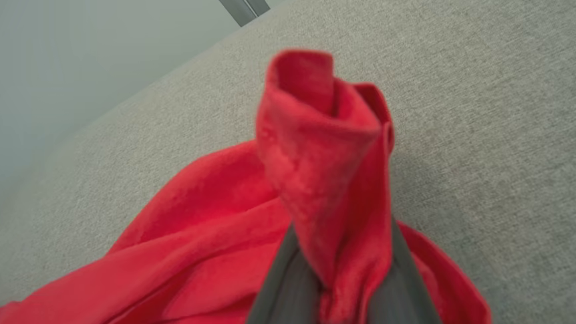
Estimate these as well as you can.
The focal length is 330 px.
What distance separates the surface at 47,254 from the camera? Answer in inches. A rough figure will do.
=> 11 in
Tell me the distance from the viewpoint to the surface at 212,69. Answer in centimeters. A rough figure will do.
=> 32 cm
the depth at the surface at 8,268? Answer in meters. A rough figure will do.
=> 0.31 m
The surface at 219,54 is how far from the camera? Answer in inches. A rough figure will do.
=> 13 in
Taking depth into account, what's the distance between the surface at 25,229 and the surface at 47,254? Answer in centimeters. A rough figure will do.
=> 8 cm
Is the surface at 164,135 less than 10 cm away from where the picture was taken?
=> no
